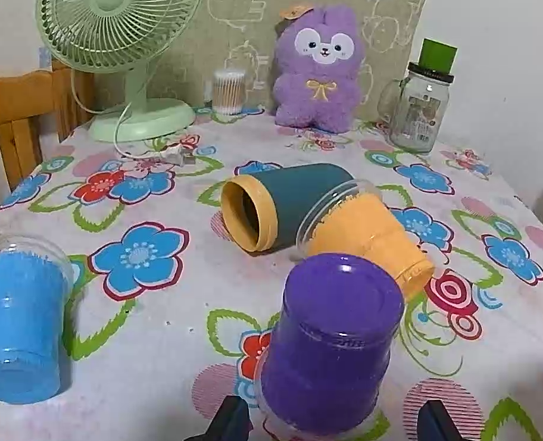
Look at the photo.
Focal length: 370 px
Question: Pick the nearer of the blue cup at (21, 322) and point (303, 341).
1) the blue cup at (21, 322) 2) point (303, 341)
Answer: 2

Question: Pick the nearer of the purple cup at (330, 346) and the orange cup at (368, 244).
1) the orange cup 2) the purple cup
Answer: 2

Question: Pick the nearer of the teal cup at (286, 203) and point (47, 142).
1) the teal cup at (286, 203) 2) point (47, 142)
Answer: 1

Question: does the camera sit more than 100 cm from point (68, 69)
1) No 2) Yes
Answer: 1

